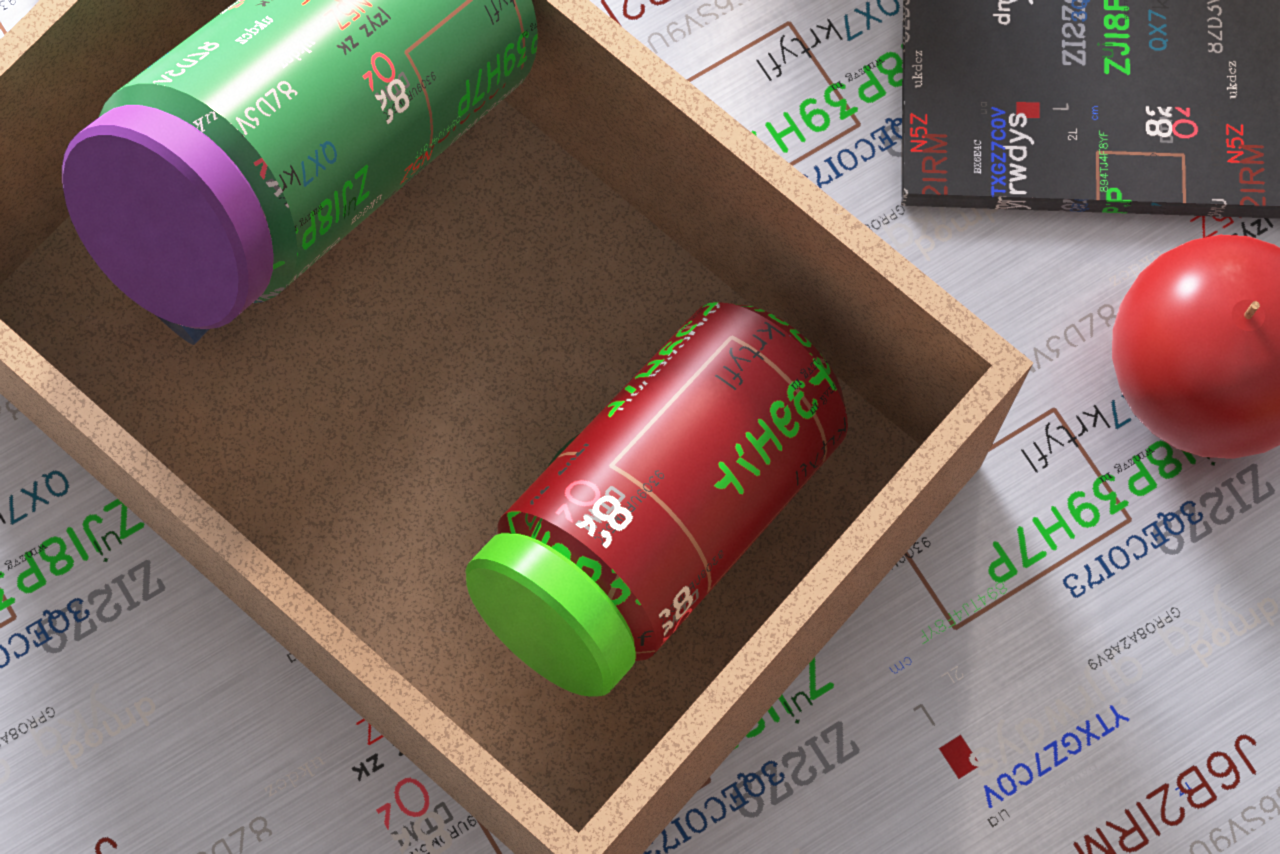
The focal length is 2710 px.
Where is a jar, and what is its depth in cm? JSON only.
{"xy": [279, 140], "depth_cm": 74.8}
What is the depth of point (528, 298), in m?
0.923
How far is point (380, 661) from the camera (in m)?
0.771
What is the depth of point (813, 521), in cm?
90.3
